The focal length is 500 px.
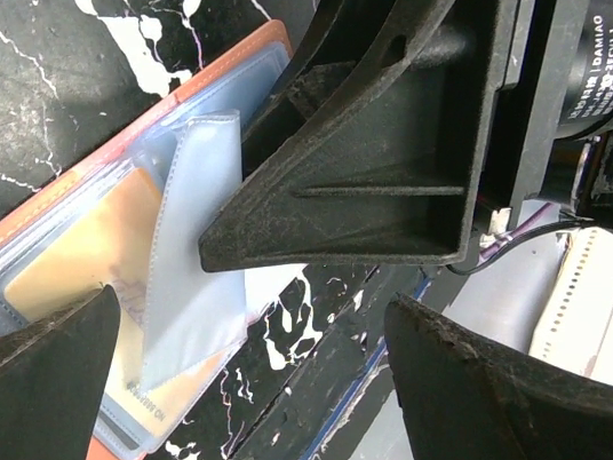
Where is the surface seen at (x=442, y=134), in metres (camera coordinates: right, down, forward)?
(0.039, -0.027, 0.148)

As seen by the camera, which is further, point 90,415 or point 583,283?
point 583,283

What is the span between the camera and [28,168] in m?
0.13

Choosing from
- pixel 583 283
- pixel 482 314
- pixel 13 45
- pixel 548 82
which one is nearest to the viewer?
pixel 13 45

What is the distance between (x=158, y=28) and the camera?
0.496 ft

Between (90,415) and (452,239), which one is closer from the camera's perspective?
(90,415)

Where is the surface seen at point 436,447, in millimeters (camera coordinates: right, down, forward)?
(28, 47, 109)

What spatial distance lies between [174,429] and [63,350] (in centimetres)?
11.3

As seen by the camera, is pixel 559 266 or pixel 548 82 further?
pixel 559 266

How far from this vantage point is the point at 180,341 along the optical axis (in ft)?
0.54

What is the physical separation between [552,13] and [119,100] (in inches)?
4.70

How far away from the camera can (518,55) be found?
0.13m

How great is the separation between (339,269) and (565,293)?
630mm

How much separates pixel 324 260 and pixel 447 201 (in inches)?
1.60

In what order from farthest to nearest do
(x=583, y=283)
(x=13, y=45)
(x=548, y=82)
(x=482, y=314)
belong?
(x=583, y=283) → (x=482, y=314) → (x=548, y=82) → (x=13, y=45)

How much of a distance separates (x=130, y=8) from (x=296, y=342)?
7.00 inches

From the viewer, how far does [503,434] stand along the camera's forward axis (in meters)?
0.08

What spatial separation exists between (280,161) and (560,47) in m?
0.08

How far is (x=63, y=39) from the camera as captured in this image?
128 mm

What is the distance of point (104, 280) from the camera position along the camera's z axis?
5.75 inches

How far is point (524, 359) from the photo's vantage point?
0.319 ft

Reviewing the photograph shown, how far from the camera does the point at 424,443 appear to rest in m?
0.12

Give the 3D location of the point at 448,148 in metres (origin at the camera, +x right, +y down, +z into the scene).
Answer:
(0.040, -0.023, 0.147)
